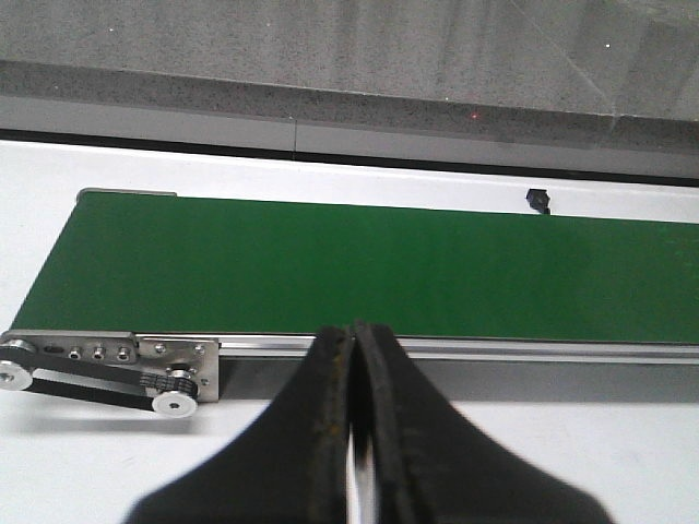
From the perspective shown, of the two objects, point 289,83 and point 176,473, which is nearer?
point 176,473

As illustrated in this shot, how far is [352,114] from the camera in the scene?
2.009 feet

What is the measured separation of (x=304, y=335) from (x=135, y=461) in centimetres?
13.3

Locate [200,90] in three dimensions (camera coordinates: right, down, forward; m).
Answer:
(-0.164, -0.162, 0.588)

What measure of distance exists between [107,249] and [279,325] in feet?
0.478

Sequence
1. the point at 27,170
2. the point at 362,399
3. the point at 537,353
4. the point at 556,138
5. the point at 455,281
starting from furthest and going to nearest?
the point at 556,138, the point at 27,170, the point at 455,281, the point at 537,353, the point at 362,399

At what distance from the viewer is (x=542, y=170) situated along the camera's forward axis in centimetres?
68.4

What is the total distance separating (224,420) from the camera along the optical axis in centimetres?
37.6

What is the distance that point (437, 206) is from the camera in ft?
2.001

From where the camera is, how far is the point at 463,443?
0.070 m

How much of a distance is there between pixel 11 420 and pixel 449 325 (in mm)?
301

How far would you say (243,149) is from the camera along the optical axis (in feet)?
2.119

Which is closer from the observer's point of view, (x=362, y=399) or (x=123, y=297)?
(x=362, y=399)

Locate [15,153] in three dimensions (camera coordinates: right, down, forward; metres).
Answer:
(-0.370, -0.094, 0.597)

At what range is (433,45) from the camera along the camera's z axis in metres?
0.742

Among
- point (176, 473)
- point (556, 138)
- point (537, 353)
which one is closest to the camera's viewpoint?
point (176, 473)

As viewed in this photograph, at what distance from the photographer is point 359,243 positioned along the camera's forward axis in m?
0.435

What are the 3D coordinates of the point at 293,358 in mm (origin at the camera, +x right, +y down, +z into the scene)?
(-39, 83, 369)

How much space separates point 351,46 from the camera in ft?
2.310

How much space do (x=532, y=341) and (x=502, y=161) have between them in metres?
0.346

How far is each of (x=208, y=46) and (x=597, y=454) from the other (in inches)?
22.77

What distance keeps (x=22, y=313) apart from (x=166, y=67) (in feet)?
1.112

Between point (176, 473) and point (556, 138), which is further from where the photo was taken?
point (556, 138)
